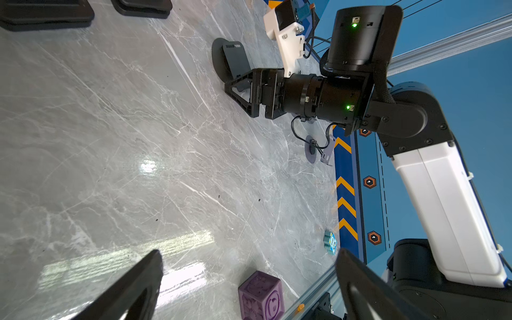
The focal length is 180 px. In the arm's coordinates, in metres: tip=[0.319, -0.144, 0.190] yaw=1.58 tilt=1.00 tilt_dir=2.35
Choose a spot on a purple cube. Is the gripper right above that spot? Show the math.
Purple cube: pixel (262, 296)
Going straight down, the gripper lands at: (140, 220)
Error right in the image: about 0.168 m
Error up in the image: about -0.125 m
Image right, in the arm's axes = (cos(yaw), sin(yaw)) = (cos(1.58), sin(1.58)) = (-0.009, 1.000)
Image up, in the arm's axes = (-sin(yaw), cos(yaw)) = (-1.000, -0.009)
Move = error right * image right + error up * image up = 0.168 * (-0.009, 1.000) + (-0.125) * (-1.000, -0.009) = (0.123, 0.169) m
Target = tip + move = (0.319, -0.144) + (0.123, 0.169) = (0.442, 0.025) m
Distance to move = sqrt(0.123^2 + 0.169^2) = 0.209 m
Lined up (within 0.02 m)? 0.209 >= 0.02, so no
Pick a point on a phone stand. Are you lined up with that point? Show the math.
Phone stand: pixel (232, 55)
Going straight down, the gripper lands at: (140, 220)
Error right in the image: about 0.118 m
Error up in the image: about 0.253 m
Image right, in the arm's axes = (cos(yaw), sin(yaw)) = (cos(1.58), sin(1.58)) = (-0.009, 1.000)
Image up, in the arm's axes = (-sin(yaw), cos(yaw)) = (-1.000, -0.009)
Move = error right * image right + error up * image up = 0.118 * (-0.009, 1.000) + 0.253 * (-1.000, -0.009) = (-0.254, 0.116) m
Target = tip + move = (0.319, -0.144) + (-0.254, 0.116) = (0.065, -0.028) m
Distance to move = sqrt((-0.254)^2 + 0.116^2) = 0.279 m
Lined up (within 0.02 m)? 0.279 >= 0.02, so no
